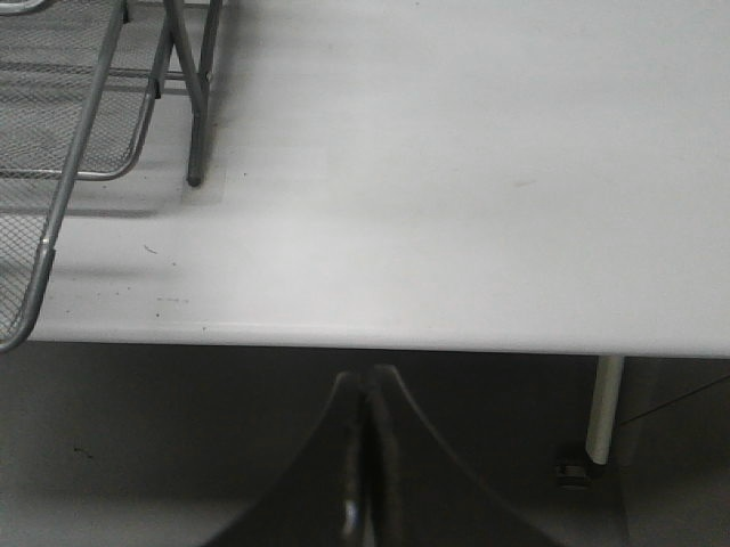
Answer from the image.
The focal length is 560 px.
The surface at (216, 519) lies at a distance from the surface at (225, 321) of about 66 cm.
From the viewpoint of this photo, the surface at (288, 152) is 43 cm away.
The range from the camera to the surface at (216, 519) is 90 cm.
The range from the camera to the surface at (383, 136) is 44 cm.
